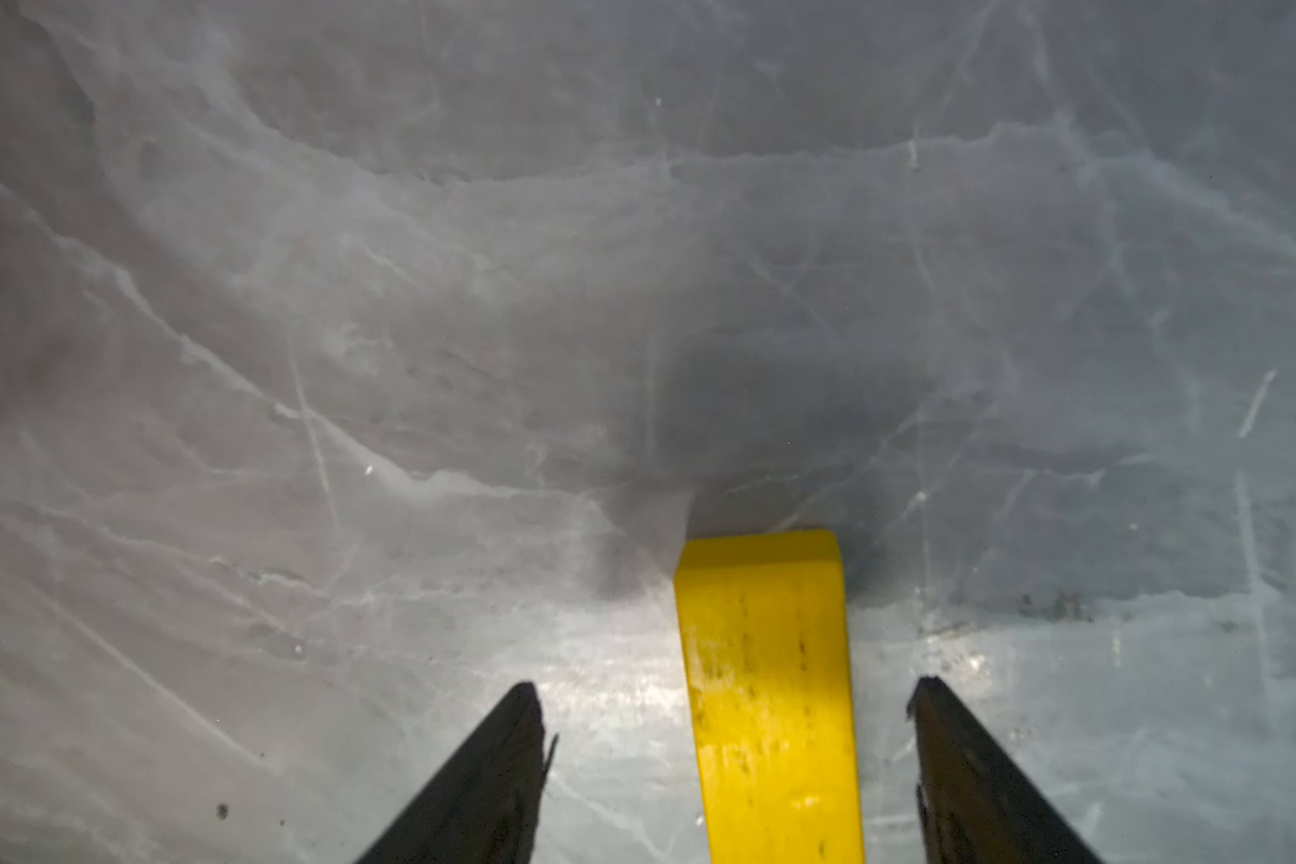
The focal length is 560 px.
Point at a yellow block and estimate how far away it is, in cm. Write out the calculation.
Pixel: (761, 605)
Edges: (692, 715), (851, 702)
Size in the image = sqrt((851 - 692)^2 + (715 - 702)^2) = 160 px
Physical size ≈ 2.8 cm
Distance from the camera = focal length * physical size / size in the image = 560 * 2.8 / 160 = 9.8 cm
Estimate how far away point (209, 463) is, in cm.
11.4
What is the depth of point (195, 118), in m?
0.102
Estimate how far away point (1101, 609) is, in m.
0.104
